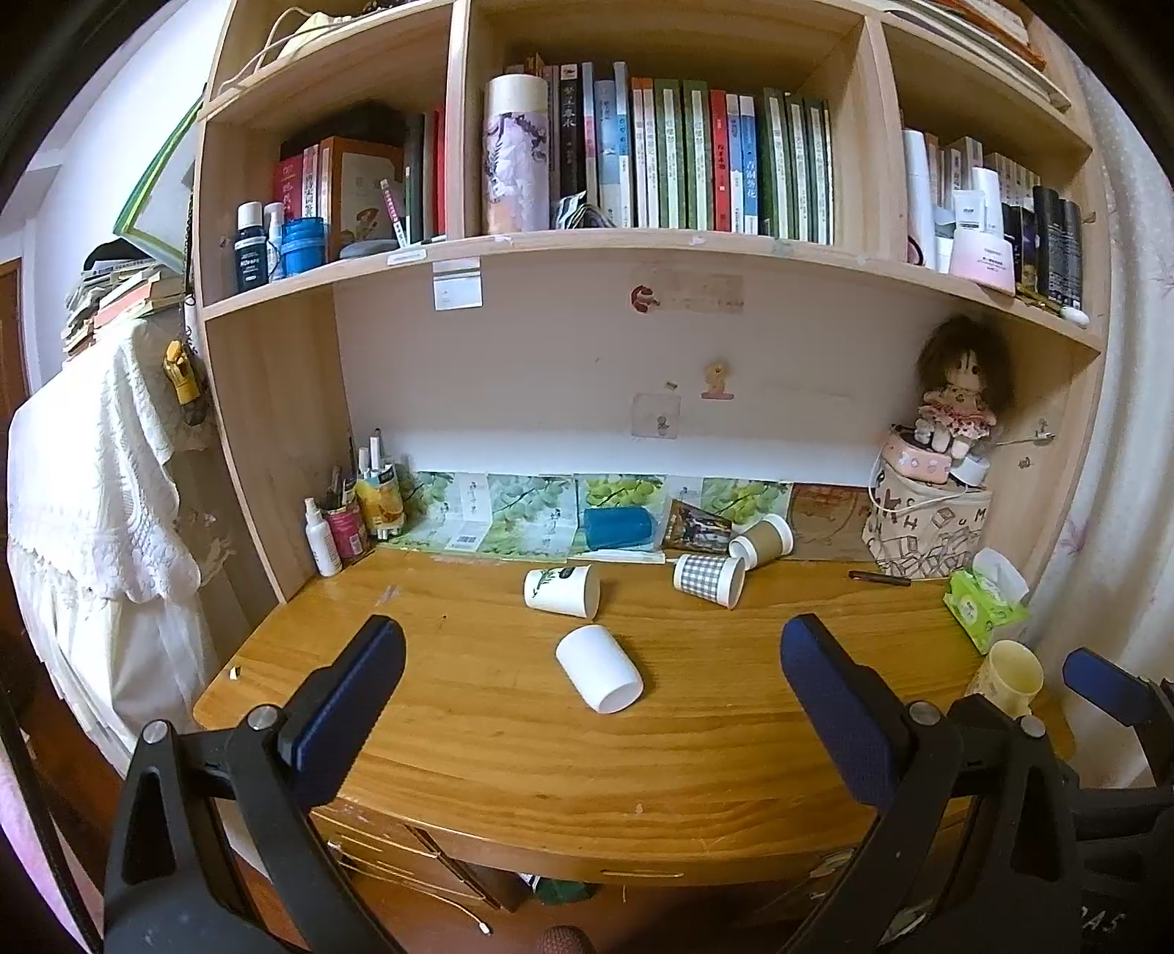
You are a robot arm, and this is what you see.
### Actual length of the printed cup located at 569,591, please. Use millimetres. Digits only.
97

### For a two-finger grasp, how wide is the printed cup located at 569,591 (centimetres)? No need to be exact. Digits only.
6

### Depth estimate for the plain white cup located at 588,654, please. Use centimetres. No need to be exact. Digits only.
45

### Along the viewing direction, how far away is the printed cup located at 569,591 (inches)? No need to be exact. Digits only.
21

